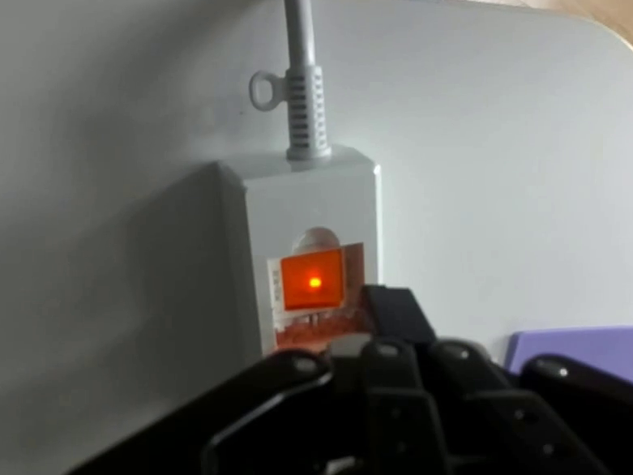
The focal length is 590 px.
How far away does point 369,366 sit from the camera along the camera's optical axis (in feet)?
0.400

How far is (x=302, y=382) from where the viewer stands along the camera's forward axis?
0.114 m

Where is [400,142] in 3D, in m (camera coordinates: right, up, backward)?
(0.033, 0.038, -0.240)

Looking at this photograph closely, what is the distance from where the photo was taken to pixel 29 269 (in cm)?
21.1

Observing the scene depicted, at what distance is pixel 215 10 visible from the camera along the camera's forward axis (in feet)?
0.670

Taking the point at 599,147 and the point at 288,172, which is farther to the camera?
the point at 599,147

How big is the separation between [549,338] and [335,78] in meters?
0.168

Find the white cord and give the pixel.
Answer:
(299, 22)

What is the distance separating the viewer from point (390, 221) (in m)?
0.250

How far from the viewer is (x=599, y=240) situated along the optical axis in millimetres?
286

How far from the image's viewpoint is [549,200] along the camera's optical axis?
27.0 centimetres

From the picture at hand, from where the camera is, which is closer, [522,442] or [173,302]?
[522,442]

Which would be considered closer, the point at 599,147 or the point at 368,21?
the point at 368,21

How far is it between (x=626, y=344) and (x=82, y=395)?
266mm

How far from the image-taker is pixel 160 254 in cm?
22.4

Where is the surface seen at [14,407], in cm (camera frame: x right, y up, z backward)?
(-11.8, -6.7, -22.5)

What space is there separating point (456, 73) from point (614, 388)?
0.501 ft

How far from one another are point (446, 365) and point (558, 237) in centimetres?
17.7

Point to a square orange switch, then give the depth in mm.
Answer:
(313, 278), 204 mm
